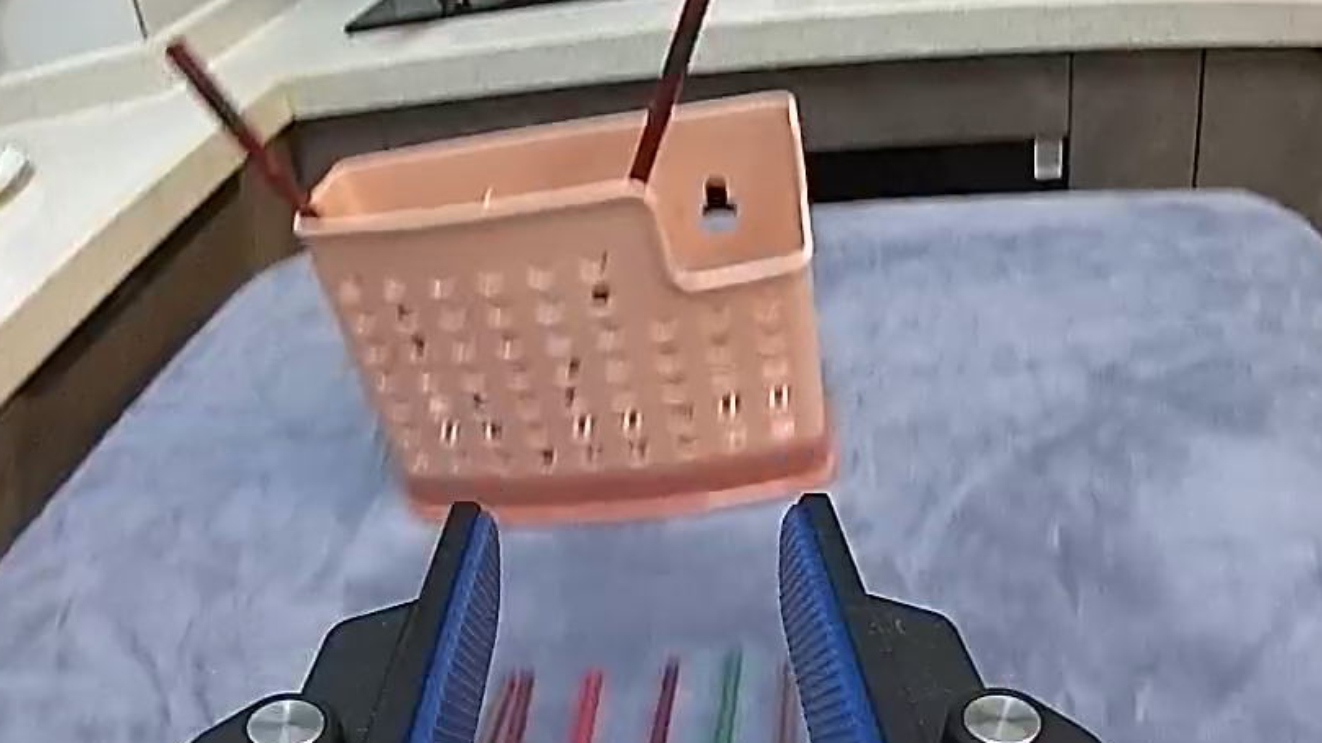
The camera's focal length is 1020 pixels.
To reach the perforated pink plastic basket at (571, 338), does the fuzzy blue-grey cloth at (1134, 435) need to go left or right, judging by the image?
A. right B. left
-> B
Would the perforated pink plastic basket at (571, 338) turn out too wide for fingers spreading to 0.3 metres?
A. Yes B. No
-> B
